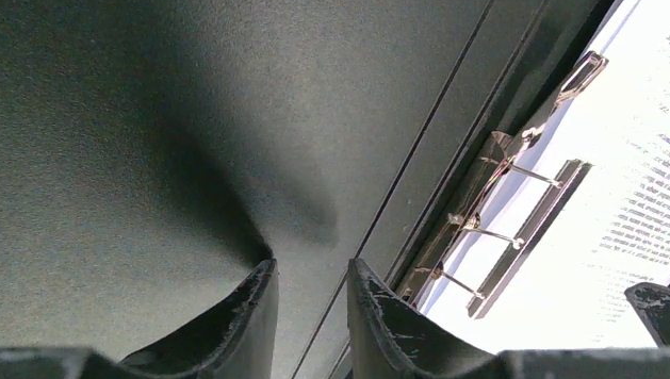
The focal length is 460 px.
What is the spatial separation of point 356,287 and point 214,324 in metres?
0.04

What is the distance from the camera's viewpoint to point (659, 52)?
0.18 meters

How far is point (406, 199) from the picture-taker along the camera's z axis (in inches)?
6.41

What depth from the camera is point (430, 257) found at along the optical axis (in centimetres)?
18.0

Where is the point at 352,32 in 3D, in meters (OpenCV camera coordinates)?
(0.004, -0.040, 0.120)

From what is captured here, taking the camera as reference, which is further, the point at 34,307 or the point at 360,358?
the point at 34,307

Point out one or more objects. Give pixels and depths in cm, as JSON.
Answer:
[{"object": "metal clip mechanism", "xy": [535, 233], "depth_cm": 16.3}]

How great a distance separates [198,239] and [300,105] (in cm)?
4.9

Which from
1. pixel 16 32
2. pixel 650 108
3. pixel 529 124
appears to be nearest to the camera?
pixel 16 32

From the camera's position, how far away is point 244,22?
0.11m

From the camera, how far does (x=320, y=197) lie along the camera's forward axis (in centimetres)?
14.5

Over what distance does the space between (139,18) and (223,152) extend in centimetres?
3.8

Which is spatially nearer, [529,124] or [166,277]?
[166,277]

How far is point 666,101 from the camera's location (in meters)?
0.20

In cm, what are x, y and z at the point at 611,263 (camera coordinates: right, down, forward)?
(16.0, 4.3, 26.9)

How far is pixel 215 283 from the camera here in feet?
0.47

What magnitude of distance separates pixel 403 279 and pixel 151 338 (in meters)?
0.10

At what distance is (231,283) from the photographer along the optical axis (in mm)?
147
